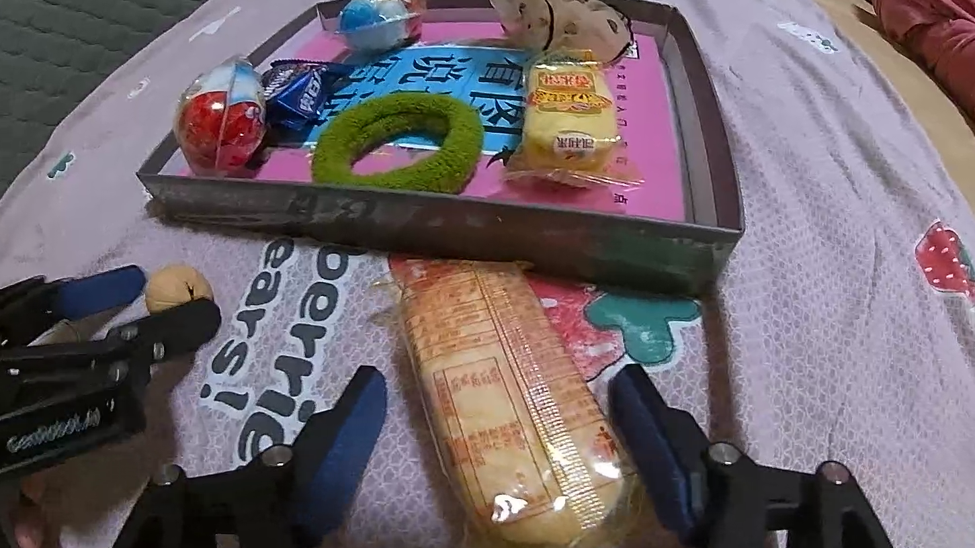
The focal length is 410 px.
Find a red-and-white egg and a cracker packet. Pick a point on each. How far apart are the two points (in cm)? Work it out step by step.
Red-and-white egg: at (222, 124), depth ≈ 15.5 cm
Cracker packet: at (506, 393), depth ≈ 9.1 cm
Offset in the image plane ≈ 16.4 cm
Depth offset = 15.5 − 9.1 = 6.4 cm
Straight-line distance = √(offset in the image plane² + depth offset²) = √(16.4² + 6.4²) = 17.6 cm
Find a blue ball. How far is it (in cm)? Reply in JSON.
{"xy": [373, 15], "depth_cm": 23.1}
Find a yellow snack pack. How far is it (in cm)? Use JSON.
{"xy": [568, 117], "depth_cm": 15.7}
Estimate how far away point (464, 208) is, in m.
0.135
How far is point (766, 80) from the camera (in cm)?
22.9
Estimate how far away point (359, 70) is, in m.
0.255
